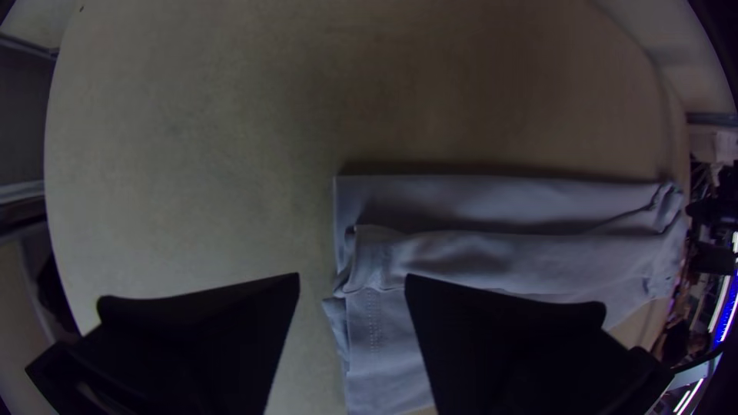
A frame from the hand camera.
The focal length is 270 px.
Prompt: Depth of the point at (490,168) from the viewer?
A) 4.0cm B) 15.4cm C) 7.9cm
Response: B)

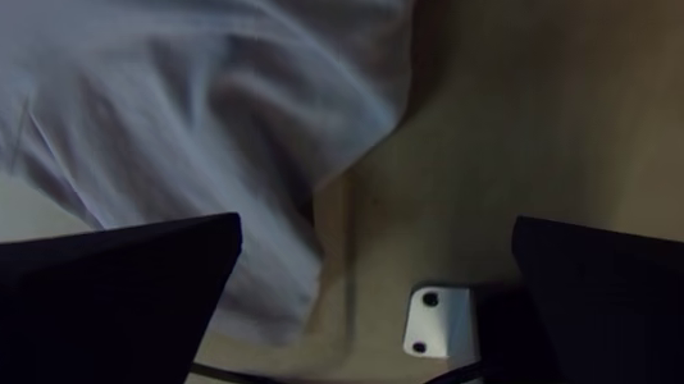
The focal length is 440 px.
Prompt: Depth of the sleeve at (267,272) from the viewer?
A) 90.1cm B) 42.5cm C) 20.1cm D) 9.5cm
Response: C)

